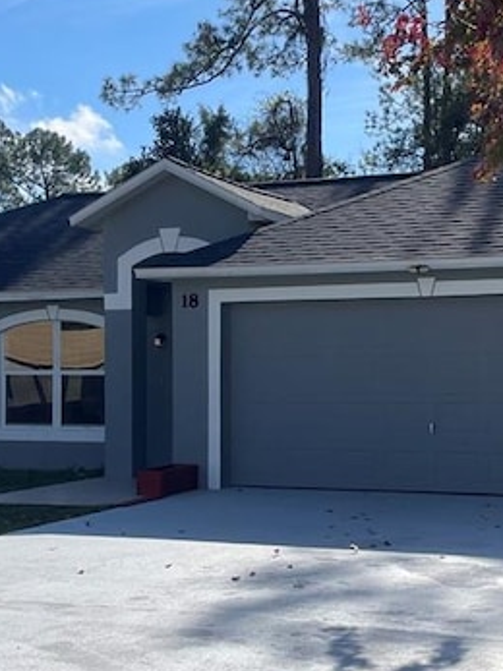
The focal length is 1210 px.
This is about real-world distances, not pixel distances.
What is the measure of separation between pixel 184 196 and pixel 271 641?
33.4 feet

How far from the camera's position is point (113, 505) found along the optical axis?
13.1 meters

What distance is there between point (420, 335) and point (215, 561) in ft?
16.1

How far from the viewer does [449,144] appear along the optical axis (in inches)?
1189

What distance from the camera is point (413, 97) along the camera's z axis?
106 feet

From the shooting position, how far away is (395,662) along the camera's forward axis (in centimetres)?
621

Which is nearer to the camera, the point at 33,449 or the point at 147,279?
the point at 147,279

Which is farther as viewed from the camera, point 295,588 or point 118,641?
point 295,588

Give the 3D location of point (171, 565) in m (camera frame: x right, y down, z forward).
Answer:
(-0.61, 1.75, 9.14)

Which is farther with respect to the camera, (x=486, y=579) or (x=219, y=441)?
(x=219, y=441)

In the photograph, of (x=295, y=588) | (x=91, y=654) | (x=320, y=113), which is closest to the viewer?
(x=91, y=654)

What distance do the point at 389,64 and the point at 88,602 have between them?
12.7 feet

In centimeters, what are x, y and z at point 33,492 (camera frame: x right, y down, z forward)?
(-265, 192, 1479)

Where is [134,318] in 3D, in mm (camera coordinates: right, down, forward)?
(-1573, -225, 16410)

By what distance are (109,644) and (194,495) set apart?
272 inches

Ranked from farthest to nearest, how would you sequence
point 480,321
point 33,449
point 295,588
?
point 33,449
point 480,321
point 295,588

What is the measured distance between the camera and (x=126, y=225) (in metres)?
16.6

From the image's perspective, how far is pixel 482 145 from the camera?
21.0 feet

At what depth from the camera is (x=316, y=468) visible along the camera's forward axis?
1389cm

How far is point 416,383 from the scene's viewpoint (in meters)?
13.3

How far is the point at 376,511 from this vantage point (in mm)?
11914

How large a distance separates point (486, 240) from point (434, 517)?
3.19m

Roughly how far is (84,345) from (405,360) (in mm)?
5702
